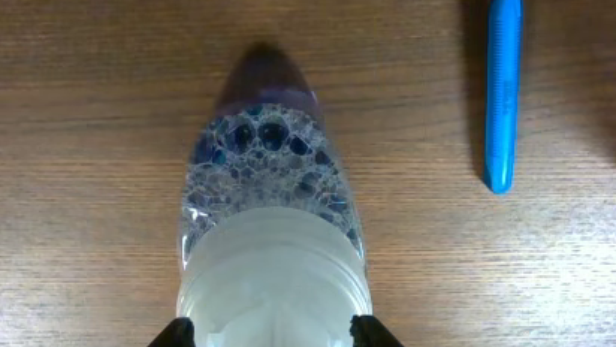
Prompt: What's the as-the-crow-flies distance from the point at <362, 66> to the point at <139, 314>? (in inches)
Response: ~6.5 inches

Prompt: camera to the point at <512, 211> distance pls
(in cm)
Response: Approximately 23.6 centimeters.

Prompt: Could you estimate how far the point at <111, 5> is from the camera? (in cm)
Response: The depth is 19.4 centimeters.

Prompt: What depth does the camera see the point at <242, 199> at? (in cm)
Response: 11.0 centimeters or so.

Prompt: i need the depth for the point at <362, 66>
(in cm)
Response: About 20.9 centimeters from the camera.

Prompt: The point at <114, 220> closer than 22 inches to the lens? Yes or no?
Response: Yes.

